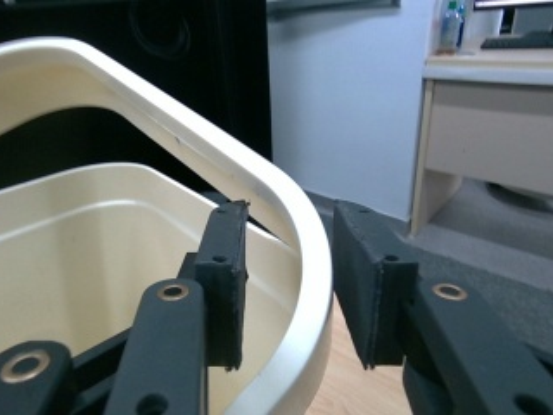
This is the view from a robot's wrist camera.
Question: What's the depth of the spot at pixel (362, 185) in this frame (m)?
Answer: 1.709

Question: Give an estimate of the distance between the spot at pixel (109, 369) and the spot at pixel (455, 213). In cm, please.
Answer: 191.8

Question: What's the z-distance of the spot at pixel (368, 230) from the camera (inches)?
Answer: 3.5

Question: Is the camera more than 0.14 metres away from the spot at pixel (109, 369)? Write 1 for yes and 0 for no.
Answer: 0

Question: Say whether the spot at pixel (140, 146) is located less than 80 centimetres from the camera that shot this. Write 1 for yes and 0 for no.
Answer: 0

